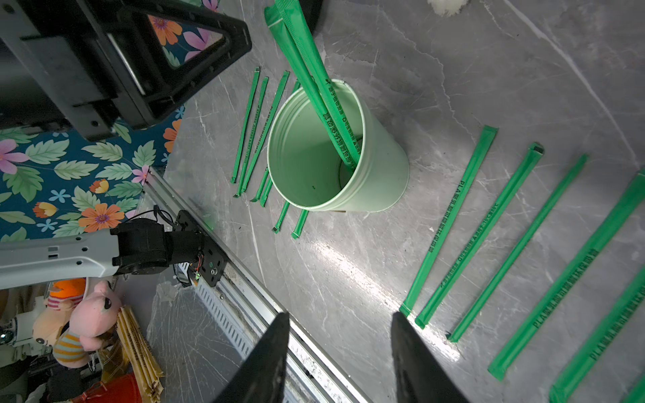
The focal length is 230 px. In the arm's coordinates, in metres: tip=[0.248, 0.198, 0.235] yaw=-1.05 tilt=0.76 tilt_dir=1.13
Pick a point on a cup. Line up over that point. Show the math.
Cup: at (380, 174)
Where the gripper would land: (417, 262)
Gap right in the image ~ -0.013 m
Gap up in the image ~ 0.086 m
Image right, in the arm's axes = (cos(yaw), sin(yaw)) = (cos(-1.05), sin(-1.05)) = (0.498, -0.867)
Image up, in the arm's axes = (-sin(yaw), cos(yaw)) = (0.867, 0.498)
Move = gap right * image right + gap up * image up = -0.013 * (0.498, -0.867) + 0.086 * (0.867, 0.498) = (0.068, 0.054) m
Goal = tip + move = (0.248, 0.198) + (0.068, 0.054) = (0.316, 0.252) m
Length of the move = sqrt(0.068**2 + 0.054**2) = 0.087 m
Already lined up (within 0.02 m)? 0.087 >= 0.02, so no
